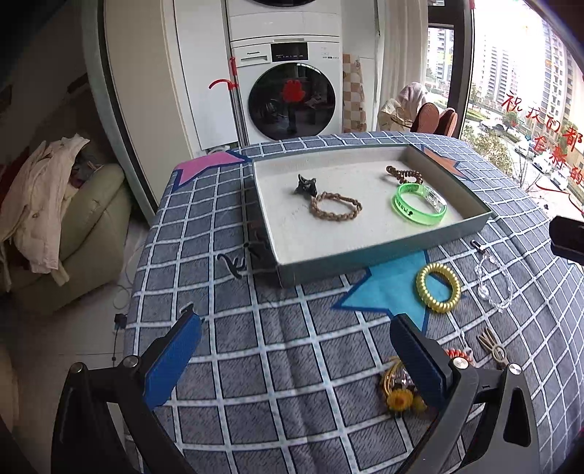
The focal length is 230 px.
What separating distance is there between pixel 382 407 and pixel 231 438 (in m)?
0.11

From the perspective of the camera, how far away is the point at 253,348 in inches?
6.61

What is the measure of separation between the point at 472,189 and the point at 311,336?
14.95 inches

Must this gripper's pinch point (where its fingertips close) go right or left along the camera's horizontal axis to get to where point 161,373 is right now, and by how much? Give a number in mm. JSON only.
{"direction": "left", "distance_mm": 49}

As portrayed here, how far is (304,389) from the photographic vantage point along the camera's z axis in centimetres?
14.2

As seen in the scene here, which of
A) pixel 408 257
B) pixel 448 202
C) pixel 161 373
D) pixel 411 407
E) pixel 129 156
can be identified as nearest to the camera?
pixel 161 373

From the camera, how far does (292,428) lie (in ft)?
0.40

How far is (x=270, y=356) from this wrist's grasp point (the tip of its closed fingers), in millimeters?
61

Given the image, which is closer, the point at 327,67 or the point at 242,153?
the point at 242,153

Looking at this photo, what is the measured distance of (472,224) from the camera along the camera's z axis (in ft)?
0.70

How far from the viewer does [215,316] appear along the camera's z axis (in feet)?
0.62

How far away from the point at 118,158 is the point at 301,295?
108.9cm

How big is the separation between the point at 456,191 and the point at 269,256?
29.2cm

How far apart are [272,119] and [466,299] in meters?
1.23

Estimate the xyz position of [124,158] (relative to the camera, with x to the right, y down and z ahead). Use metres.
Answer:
(-0.779, -0.416, 0.752)

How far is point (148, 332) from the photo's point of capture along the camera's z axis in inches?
6.96

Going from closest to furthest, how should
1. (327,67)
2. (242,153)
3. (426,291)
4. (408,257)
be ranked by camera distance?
1. (426,291)
2. (408,257)
3. (242,153)
4. (327,67)

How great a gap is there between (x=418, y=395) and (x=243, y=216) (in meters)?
0.27

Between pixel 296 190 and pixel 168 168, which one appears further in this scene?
pixel 168 168

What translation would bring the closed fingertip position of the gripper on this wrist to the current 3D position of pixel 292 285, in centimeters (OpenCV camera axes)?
(-0.2, -0.3, 7.1)

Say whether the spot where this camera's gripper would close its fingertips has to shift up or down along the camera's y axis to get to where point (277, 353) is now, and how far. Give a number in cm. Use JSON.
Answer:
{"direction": "down", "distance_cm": 4.6}

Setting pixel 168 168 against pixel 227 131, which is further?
pixel 227 131

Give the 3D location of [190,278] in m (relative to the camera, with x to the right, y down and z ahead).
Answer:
(-0.111, 0.030, 0.222)

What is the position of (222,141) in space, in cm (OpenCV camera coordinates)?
(-41.2, -62.1, 114.5)

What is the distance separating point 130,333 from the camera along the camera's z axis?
17.3 cm

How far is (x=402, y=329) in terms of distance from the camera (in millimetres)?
90

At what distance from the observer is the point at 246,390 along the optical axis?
0.14m
